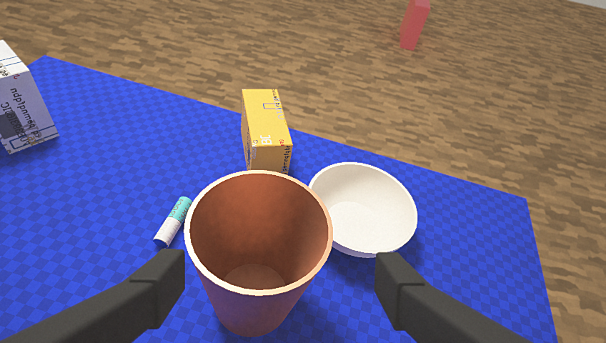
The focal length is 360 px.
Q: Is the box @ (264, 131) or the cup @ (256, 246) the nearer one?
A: cup
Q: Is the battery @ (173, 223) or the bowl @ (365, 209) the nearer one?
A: battery
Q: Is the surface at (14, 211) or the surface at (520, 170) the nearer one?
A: surface at (14, 211)
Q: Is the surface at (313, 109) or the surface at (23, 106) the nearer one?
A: surface at (23, 106)
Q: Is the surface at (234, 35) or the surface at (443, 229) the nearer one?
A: surface at (443, 229)
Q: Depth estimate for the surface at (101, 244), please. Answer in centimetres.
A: 31.5
